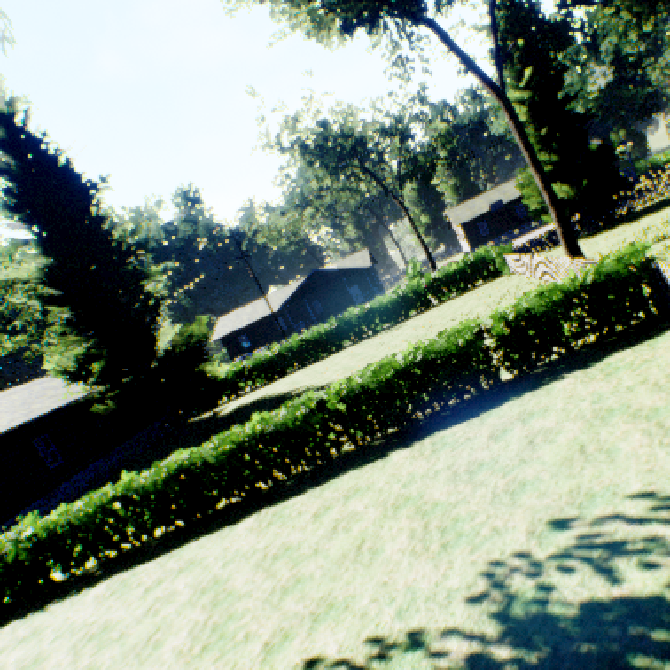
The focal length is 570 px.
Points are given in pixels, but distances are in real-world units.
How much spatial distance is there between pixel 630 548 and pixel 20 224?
1381 inches

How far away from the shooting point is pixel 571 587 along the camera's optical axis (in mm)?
5801

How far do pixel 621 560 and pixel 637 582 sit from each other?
0.42 meters

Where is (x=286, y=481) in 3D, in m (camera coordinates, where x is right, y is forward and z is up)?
(-1.21, 15.24, -3.92)

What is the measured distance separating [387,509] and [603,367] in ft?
18.6

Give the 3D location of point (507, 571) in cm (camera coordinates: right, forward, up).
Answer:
(215, 666, -294)

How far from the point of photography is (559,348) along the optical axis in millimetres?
13215

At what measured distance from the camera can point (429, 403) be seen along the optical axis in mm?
13889

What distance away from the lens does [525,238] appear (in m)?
60.4

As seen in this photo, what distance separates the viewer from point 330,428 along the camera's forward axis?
14993 mm

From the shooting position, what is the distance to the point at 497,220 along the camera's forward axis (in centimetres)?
6912

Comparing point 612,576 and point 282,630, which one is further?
point 282,630

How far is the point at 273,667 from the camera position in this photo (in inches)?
288

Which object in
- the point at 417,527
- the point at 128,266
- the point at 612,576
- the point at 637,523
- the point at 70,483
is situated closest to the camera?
the point at 612,576

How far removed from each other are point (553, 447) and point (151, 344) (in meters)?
27.4

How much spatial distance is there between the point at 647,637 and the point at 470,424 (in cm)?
776

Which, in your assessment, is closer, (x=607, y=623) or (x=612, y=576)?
(x=607, y=623)

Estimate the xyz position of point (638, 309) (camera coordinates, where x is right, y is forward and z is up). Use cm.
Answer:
(734, 1281, 62)

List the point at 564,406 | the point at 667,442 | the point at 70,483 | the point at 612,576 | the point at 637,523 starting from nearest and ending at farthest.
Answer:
the point at 612,576, the point at 637,523, the point at 667,442, the point at 564,406, the point at 70,483

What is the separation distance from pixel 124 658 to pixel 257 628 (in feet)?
9.43

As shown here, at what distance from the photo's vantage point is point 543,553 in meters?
6.62

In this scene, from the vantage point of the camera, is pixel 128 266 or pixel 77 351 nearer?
pixel 77 351

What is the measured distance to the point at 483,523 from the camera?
8042 millimetres
